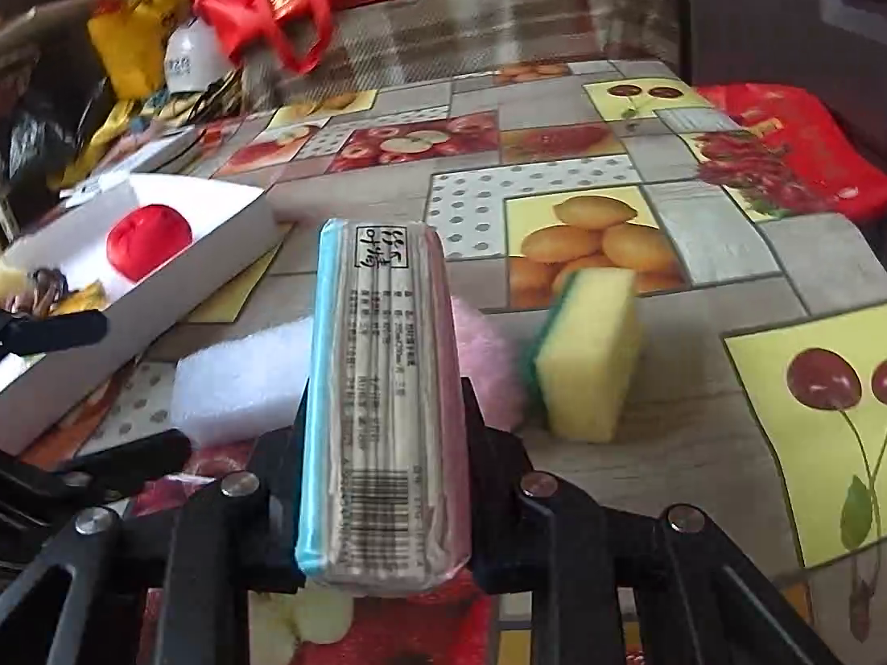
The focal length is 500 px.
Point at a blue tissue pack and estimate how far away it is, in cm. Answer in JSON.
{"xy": [383, 402], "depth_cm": 8.1}
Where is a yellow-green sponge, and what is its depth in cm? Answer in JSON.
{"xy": [588, 353], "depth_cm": 15.4}
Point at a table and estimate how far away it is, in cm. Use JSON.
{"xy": [677, 216], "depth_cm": 27.1}
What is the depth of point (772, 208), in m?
0.246
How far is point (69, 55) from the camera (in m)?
1.114
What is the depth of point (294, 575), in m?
0.066
